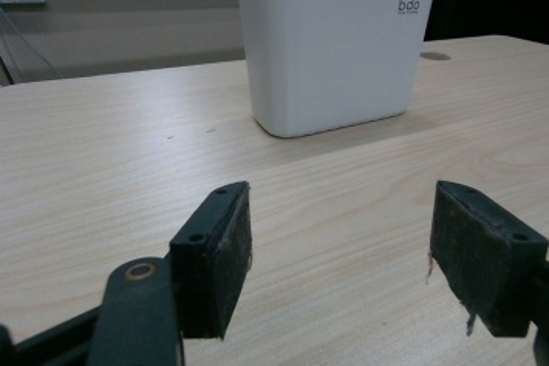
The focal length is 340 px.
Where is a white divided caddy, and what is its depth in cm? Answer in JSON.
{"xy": [333, 45], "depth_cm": 23.6}
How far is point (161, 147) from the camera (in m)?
0.24
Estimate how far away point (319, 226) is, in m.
0.18
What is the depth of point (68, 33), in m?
1.22
